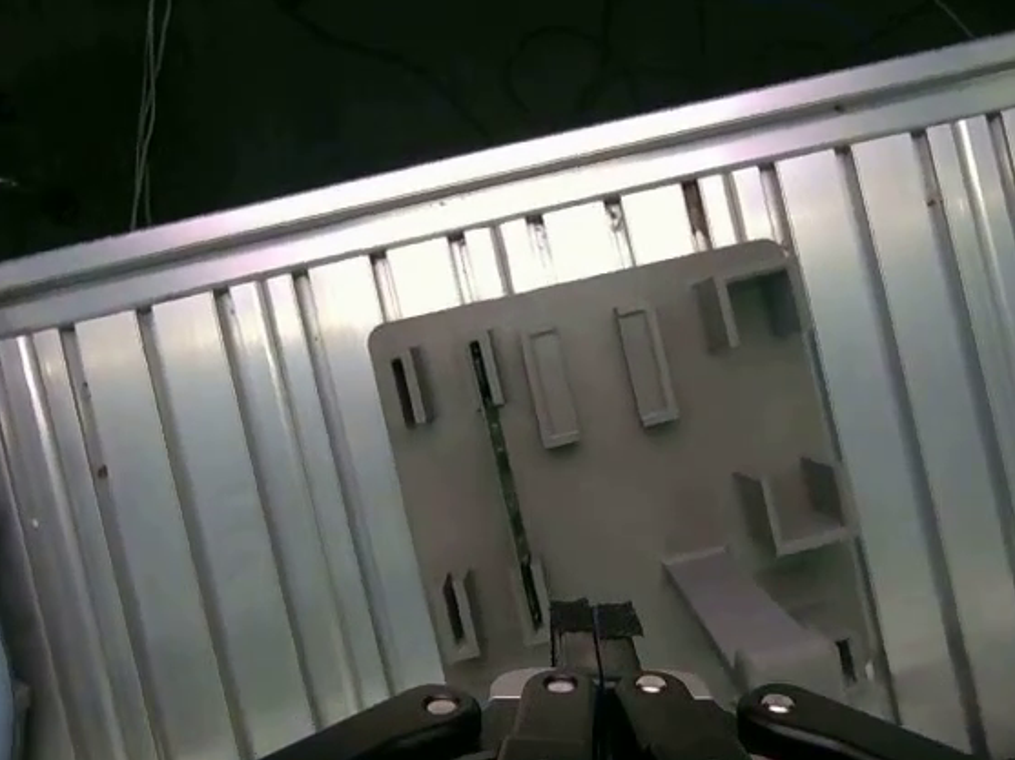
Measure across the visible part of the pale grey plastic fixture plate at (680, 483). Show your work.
Real size ≈ 19.9 cm
Edge pixels: (417, 554), (834, 462)
Apparent size = √((834 − 417)² + (554 − 462)²) = 427 px
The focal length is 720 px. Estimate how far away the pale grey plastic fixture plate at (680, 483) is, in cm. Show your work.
Distance from the camera = focal length × real size ÷ apparent size = 720 × 19.9 ÷ 427 = 33.6 cm
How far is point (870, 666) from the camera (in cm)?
35.7
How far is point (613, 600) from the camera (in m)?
0.348
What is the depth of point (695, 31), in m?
1.178
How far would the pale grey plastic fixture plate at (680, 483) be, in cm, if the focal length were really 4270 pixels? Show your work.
Distance from the camera = focal length × real size ÷ apparent size = 4270 × 19.9 ÷ 427 = 199.0 cm
